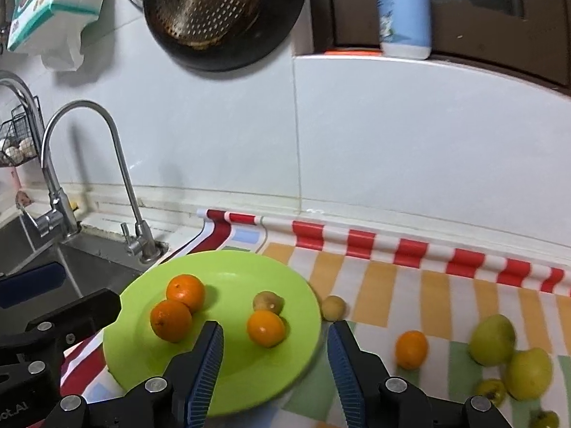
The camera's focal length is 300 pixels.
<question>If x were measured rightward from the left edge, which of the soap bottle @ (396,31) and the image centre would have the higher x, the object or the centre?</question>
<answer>the object</answer>
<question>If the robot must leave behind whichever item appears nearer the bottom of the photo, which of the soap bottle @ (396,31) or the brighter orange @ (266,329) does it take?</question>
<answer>the soap bottle</answer>
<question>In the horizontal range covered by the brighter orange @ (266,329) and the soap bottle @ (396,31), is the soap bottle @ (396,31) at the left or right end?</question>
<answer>right</answer>
